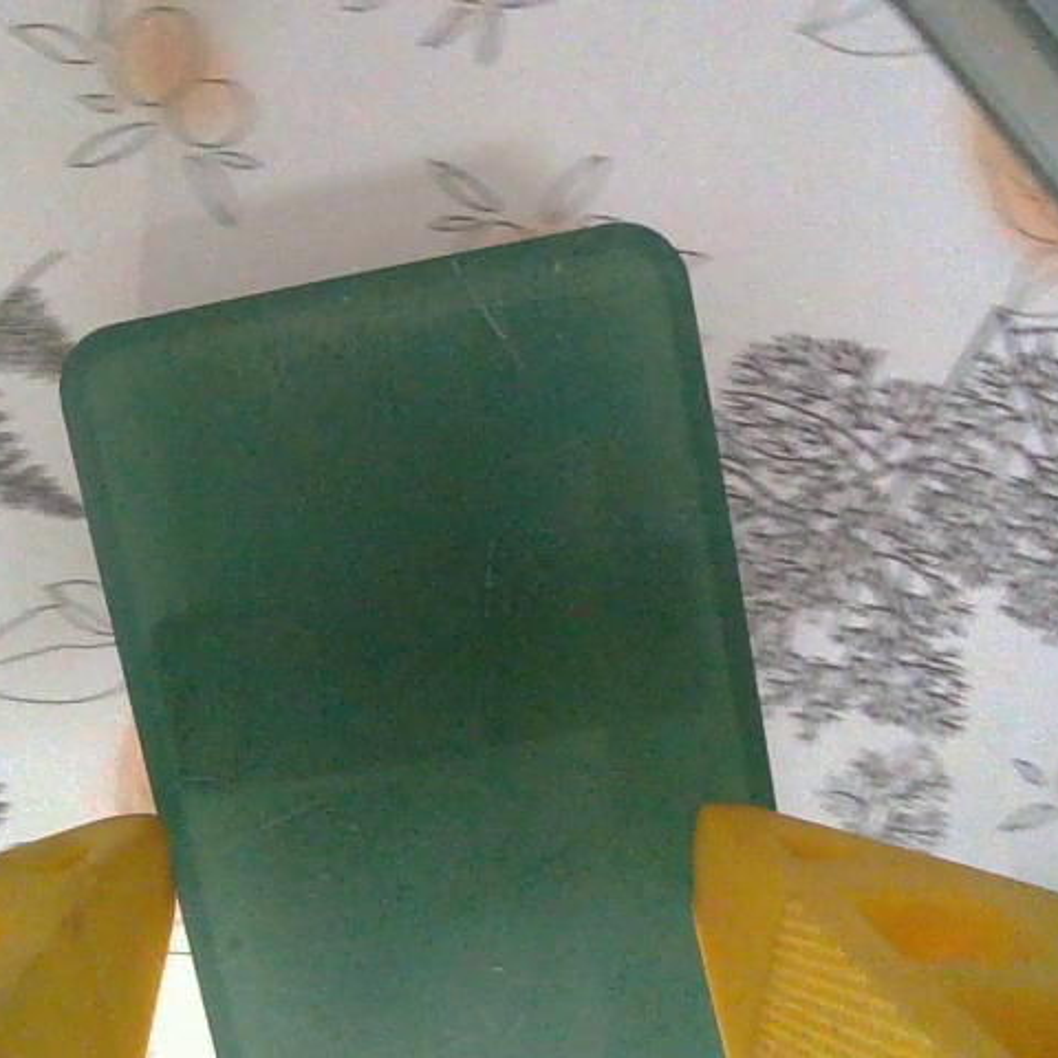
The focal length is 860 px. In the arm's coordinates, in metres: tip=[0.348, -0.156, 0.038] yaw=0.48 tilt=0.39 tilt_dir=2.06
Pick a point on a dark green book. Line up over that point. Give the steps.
Dark green book: at (426, 664)
Spot straight below the gripper: (431, 829)
Gap right in the picture ~ 0.000 m
Gap up in the picture ~ 0.019 m
Picture right, in the arm's axes = (cos(yaw), sin(yaw)) = (cos(0.48), sin(0.48)) = (0.887, 0.462)
Picture up, in the arm's axes = (-sin(yaw), cos(yaw)) = (-0.462, 0.887)
Move = gap right * picture right + gap up * picture up = 0.000 * (0.887, 0.462) + 0.019 * (-0.462, 0.887) = (-0.009, 0.017) m
Goal = tip + move = (0.348, -0.156) + (-0.009, 0.017) = (0.339, -0.139) m
Length of the move = sqrt((-0.009)**2 + 0.017**2) = 0.019 m
Lined up before moving (within 0.02 m)? 0.019 < 0.02, so yes
